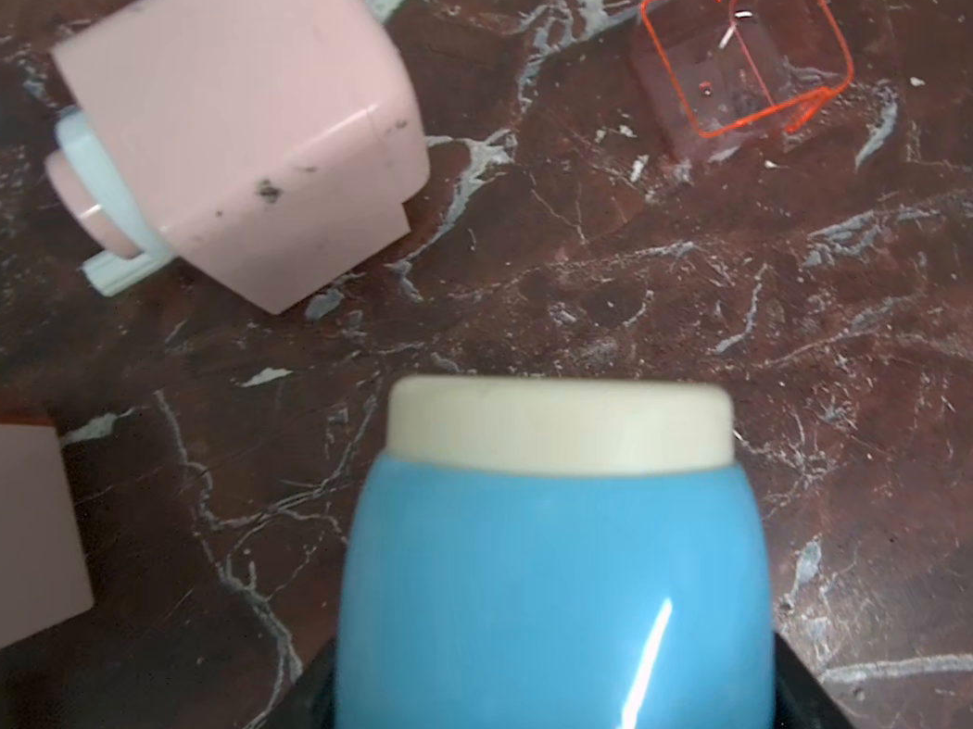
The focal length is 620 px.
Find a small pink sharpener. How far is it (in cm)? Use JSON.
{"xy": [238, 134], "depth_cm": 13.2}
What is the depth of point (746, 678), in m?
0.072
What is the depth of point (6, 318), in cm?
19.2
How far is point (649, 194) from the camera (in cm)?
22.7
